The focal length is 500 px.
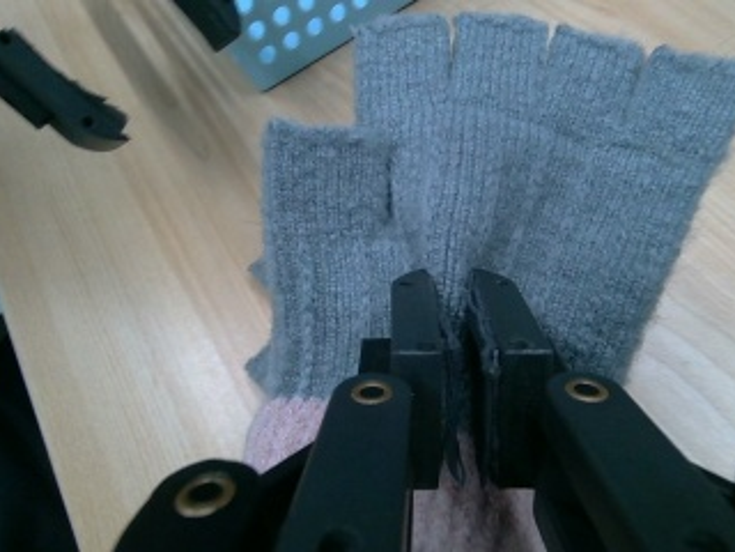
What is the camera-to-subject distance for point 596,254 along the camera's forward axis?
111 millimetres

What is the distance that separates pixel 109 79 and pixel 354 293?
288 millimetres

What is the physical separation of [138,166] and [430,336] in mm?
258

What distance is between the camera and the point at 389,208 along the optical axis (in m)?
0.122

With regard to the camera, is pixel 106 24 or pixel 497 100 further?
pixel 106 24

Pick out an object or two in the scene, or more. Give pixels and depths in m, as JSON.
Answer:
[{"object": "grey fingerless glove", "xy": [517, 173], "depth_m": 0.117}]

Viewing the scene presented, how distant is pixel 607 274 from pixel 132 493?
203mm

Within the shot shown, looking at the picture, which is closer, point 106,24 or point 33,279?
point 33,279

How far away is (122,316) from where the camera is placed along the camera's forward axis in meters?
0.248

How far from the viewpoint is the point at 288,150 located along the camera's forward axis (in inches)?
4.44

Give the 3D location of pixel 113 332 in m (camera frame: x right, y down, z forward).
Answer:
(-0.119, 0.027, 0.246)

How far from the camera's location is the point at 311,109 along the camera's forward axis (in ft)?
0.915

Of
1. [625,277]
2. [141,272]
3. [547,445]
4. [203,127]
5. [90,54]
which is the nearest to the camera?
[547,445]

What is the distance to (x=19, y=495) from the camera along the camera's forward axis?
0.786 feet

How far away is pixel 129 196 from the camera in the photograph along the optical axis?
0.279 metres

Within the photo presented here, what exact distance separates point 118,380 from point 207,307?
0.165ft

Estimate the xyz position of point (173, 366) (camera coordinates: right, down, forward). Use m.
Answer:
(-0.087, 0.041, 0.232)

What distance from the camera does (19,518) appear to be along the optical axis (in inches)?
9.07
